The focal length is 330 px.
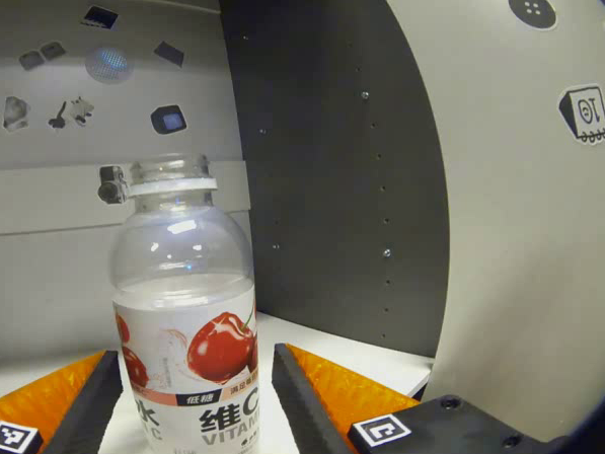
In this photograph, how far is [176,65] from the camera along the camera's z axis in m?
0.38

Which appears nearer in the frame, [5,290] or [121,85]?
[5,290]

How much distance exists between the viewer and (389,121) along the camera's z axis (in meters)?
0.28

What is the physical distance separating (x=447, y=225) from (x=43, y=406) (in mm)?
280

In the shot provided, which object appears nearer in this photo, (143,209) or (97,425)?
(97,425)

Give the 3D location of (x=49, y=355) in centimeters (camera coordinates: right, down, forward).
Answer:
(-26.8, 17.9, 25.8)

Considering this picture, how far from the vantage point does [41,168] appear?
0.25m

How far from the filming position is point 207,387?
0.12 metres

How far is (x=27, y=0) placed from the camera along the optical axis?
212mm

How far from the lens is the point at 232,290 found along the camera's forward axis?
12.6 centimetres

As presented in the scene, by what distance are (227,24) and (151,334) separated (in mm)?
532

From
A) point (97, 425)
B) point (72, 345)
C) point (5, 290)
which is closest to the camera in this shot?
point (97, 425)

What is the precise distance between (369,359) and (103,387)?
0.848 feet

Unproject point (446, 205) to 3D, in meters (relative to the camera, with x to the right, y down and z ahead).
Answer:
(0.121, -0.017, 0.249)

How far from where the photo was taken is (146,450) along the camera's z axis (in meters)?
0.15

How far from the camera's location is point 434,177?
0.26 metres

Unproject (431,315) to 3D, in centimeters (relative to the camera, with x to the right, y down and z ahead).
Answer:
(12.1, 8.7, 26.7)

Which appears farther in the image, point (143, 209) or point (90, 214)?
point (90, 214)

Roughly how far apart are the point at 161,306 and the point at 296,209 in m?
0.28

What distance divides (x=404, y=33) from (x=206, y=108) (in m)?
0.29

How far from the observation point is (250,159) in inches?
17.08

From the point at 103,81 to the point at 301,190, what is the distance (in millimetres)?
289

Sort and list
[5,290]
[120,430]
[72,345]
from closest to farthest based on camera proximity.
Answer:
1. [120,430]
2. [5,290]
3. [72,345]
